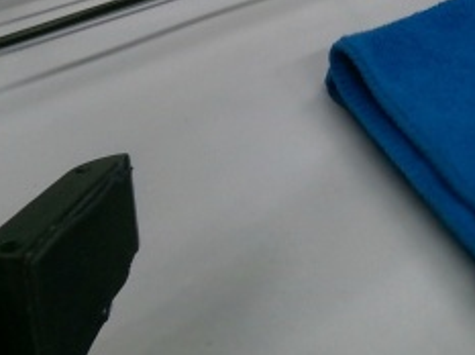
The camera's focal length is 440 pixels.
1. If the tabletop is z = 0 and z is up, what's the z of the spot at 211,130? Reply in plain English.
Its height is 0.0cm.
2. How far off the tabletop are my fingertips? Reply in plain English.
The tips are 4.9cm up.
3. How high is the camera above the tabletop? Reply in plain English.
The camera is at 14.4cm.
